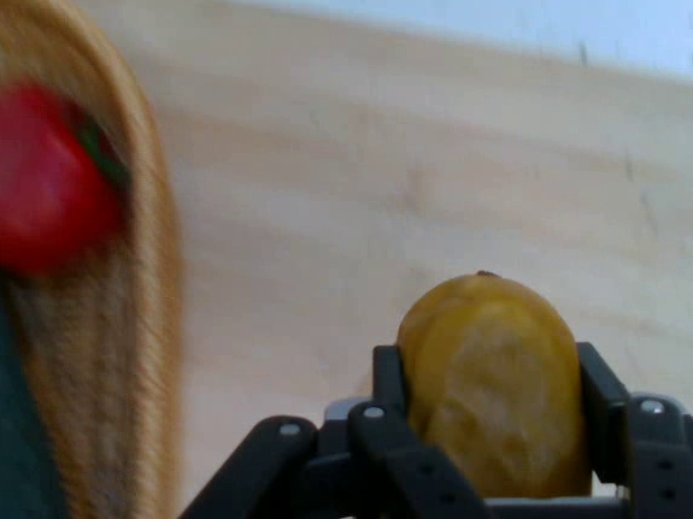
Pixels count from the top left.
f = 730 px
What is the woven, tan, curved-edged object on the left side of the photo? A wicker basket
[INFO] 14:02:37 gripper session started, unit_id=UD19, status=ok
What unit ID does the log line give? The unit ID in the log line is UD19.
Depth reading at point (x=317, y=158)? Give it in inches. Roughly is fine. ~14 inches.
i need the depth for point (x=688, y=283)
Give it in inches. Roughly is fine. ~12 inches.
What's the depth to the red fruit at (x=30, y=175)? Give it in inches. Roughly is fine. ~12 inches.
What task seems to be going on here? A gripper is picking up or moving a piece of yellow-brown produce.
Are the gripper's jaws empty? No, they hold something
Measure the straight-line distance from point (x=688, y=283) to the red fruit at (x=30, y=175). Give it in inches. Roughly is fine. ~11 inches.
